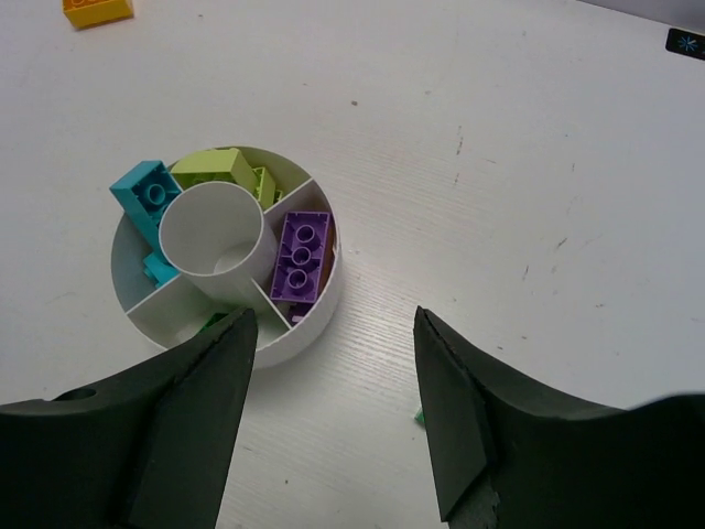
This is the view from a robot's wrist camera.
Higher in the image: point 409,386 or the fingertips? In the image, the fingertips appear higher than point 409,386.
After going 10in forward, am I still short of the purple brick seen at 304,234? no
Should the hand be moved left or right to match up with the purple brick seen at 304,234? I'd say left.
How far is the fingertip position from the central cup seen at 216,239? Around 0.19m, I'd say.
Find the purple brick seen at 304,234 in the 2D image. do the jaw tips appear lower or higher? The jaw tips are lower in the 2D image.
